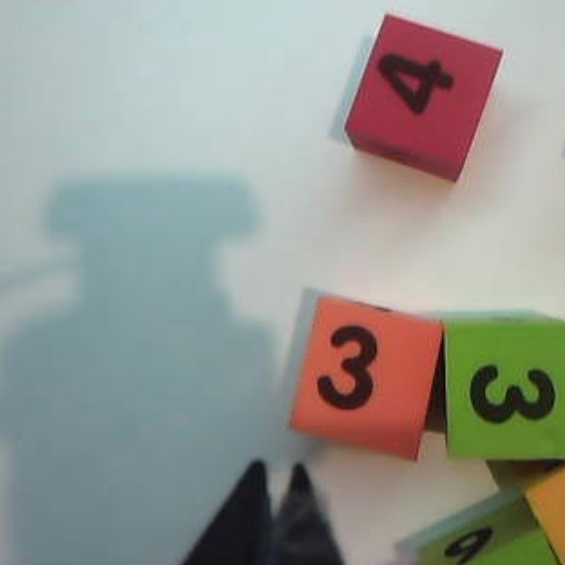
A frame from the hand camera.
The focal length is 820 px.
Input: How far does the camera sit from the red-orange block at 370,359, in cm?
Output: ~31.7 cm.
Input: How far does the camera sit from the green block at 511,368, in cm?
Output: ~31.3 cm.
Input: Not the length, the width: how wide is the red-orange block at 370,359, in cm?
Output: ~4.9 cm.
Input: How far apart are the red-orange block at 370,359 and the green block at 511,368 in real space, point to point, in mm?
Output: ~54 mm.
